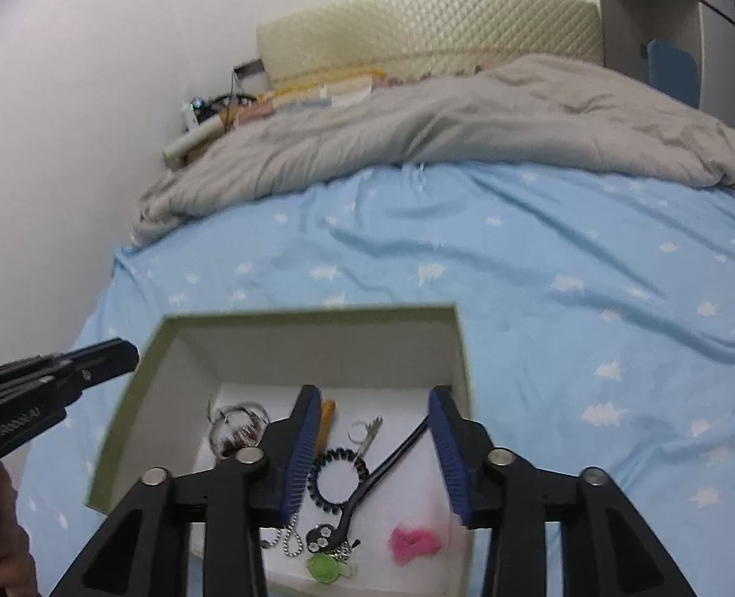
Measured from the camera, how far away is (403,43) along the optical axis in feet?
3.957

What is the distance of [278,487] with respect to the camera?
6.5 centimetres

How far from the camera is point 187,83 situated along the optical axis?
4.344 feet

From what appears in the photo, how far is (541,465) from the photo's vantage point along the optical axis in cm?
20.1

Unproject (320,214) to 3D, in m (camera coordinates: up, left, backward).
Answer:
(0.137, 0.076, -0.517)

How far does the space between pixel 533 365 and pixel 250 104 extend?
1736 mm

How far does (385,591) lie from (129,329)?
1.669ft

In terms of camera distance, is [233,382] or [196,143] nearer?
[233,382]

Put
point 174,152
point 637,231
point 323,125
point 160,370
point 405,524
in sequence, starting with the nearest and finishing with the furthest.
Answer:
point 405,524 → point 160,370 → point 637,231 → point 323,125 → point 174,152

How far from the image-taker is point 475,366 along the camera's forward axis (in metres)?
0.277

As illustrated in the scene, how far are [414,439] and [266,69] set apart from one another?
1831 mm

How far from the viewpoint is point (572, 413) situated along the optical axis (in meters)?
0.222

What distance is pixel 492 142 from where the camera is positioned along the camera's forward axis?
50.8cm

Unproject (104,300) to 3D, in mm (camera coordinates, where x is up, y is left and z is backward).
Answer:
(2, 562, -534)

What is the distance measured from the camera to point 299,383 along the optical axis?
29.4 cm

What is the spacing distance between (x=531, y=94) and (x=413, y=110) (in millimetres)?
507

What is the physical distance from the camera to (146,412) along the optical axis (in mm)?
212

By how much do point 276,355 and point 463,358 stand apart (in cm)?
15.5

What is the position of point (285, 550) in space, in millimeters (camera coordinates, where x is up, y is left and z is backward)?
(-196, 65, -194)

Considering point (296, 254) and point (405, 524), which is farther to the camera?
point (296, 254)

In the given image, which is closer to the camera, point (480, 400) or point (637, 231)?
point (480, 400)

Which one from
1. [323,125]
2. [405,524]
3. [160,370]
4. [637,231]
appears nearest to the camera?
[405,524]

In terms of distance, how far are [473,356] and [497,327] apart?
4.2 cm
